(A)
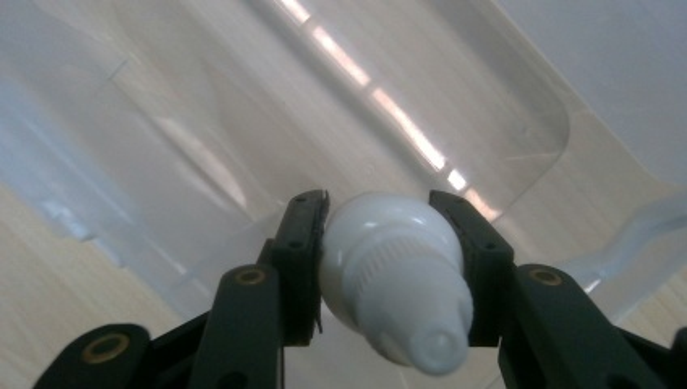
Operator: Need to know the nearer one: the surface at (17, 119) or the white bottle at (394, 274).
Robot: The white bottle at (394, 274).
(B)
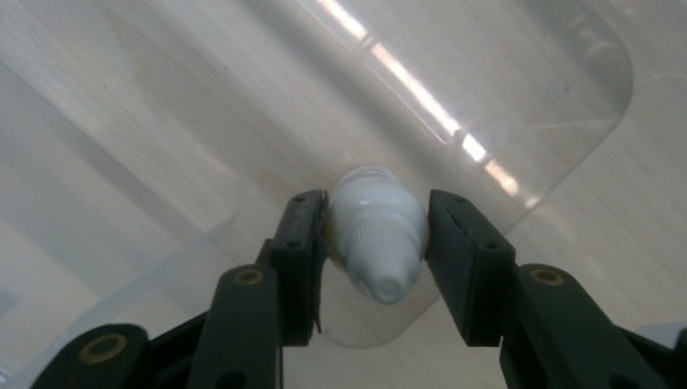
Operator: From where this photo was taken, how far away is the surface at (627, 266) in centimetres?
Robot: The surface at (627, 266) sits about 16.0 cm away.
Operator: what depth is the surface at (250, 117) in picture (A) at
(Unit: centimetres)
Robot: It's about 20.0 cm away.
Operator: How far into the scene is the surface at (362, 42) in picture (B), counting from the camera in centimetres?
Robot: Its depth is about 14.3 cm.
